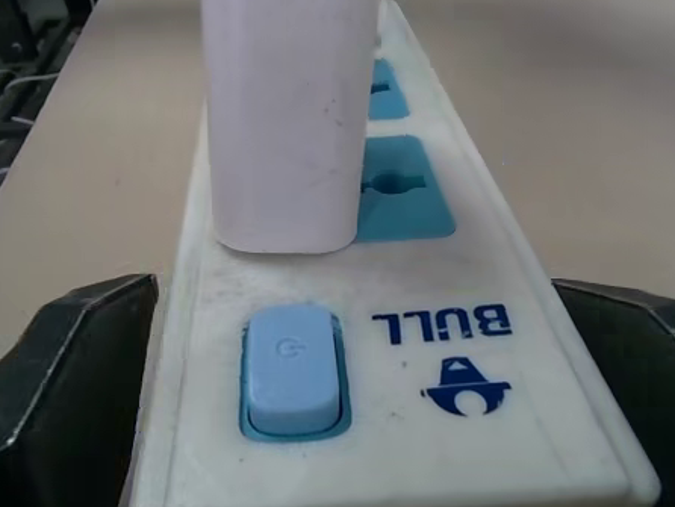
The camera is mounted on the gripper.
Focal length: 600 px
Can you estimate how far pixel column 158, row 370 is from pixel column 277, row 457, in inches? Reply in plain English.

Estimated: 0.8 inches.

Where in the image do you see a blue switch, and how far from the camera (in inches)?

column 292, row 367, 2.8 inches

